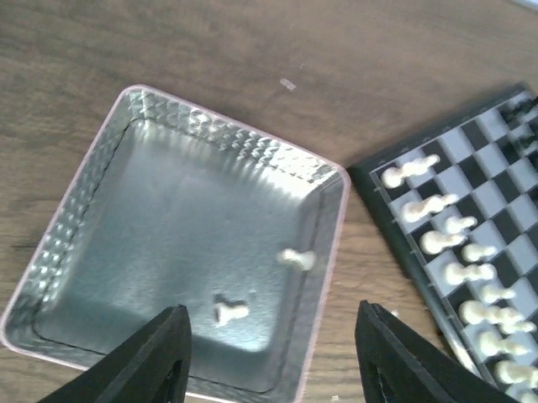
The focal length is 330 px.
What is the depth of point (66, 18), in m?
0.27
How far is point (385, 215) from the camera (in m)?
0.29
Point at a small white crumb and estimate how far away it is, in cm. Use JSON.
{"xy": [287, 83], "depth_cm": 31.6}
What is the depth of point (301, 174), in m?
0.28
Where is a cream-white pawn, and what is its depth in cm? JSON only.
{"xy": [392, 178], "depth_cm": 29.3}
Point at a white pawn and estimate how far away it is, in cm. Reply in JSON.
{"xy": [473, 252], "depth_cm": 29.8}
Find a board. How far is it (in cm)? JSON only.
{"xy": [484, 167], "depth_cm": 34.0}
